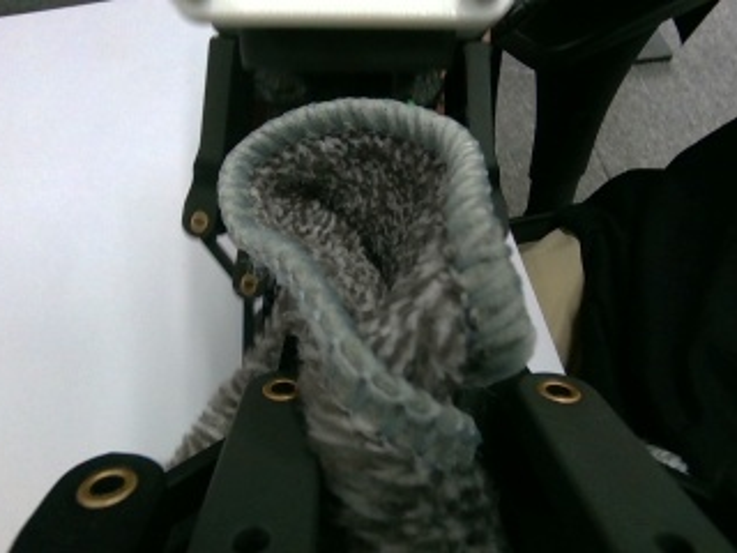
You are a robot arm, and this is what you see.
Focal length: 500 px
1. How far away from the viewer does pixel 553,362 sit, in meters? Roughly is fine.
0.26
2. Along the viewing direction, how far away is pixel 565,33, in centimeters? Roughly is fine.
33
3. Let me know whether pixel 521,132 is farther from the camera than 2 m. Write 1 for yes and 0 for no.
0
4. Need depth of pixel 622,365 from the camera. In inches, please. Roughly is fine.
13
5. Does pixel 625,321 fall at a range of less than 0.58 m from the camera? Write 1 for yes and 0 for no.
1
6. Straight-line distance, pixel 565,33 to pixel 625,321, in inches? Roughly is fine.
8
